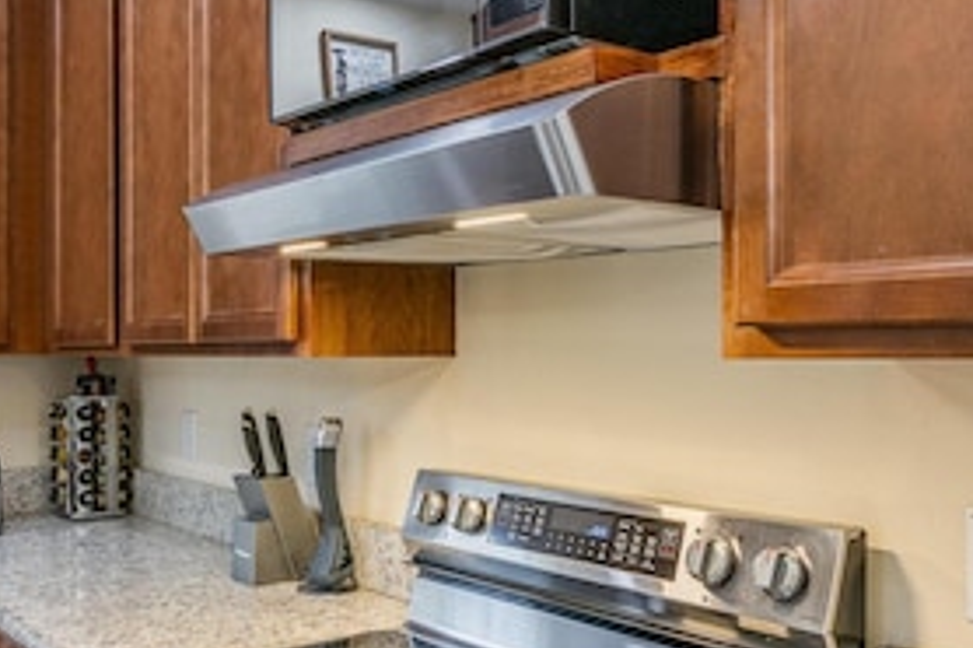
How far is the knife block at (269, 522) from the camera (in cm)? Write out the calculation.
Endpoints: (274, 472), (274, 584)
Physical size ≈ 21.6 cm
Size in the image = 584 - 472 = 112 px
Focal length ≈ 1060 px
Distance from the camera = focal length · physical size / size in the image = 1060 · 21.6 / 112 = 204.4 cm
